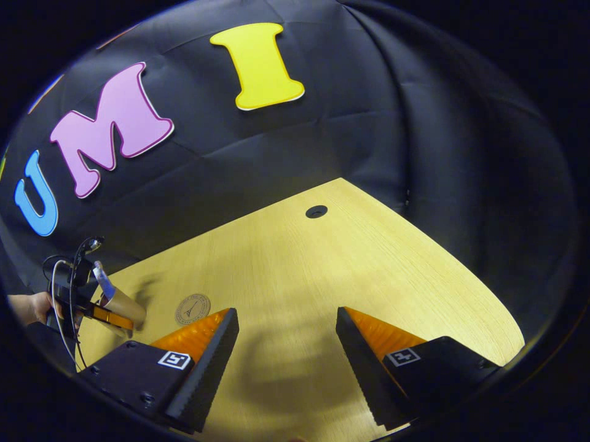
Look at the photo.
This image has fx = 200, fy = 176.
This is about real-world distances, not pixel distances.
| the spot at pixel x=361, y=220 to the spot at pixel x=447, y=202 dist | 12.5 inches. |
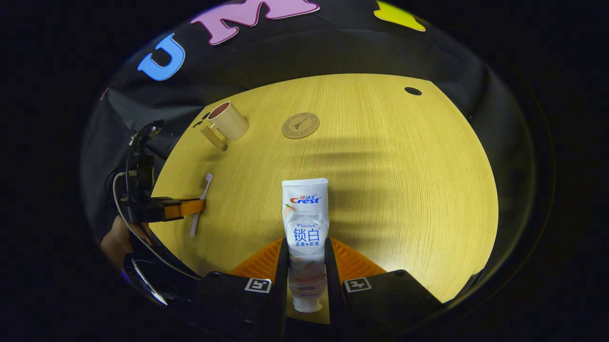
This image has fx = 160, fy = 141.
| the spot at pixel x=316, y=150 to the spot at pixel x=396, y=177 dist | 6.3 inches. |
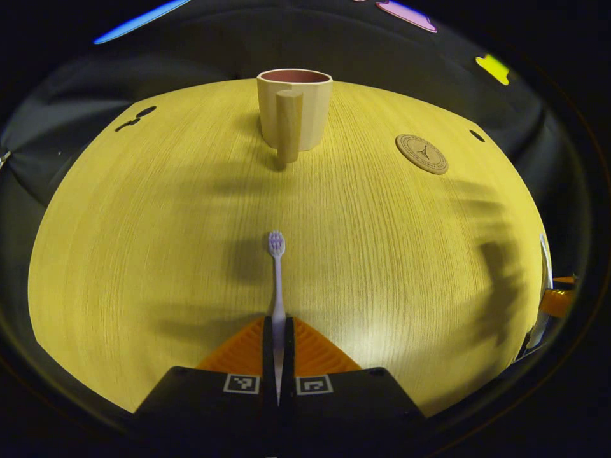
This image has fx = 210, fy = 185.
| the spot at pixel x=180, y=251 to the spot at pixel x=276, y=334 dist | 4.4 inches. |
